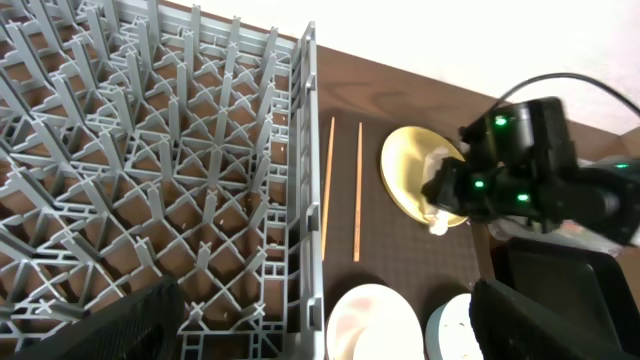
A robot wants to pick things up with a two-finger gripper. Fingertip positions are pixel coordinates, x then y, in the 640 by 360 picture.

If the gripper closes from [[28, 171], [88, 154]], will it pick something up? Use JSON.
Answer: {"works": false, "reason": "misses"}

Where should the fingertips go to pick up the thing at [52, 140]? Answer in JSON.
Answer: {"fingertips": [[18, 146], [79, 132]]}

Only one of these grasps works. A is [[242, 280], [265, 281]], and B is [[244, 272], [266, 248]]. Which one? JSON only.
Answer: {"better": "B", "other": "misses"}

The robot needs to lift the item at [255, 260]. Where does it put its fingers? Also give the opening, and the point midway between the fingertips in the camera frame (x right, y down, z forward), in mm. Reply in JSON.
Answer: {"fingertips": [[242, 258], [268, 262]], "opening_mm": 30, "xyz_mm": [-76, 92, 370]}

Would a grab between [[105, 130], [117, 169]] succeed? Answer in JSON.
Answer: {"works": true}

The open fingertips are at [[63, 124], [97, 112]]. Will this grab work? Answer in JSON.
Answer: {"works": false, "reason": "misses"}

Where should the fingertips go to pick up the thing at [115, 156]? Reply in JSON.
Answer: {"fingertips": [[91, 151], [130, 145]]}

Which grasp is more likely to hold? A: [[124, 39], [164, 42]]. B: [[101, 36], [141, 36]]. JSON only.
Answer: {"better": "A", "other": "finger_hits_object"}

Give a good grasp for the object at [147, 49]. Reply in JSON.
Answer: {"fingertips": [[130, 41], [159, 45]]}

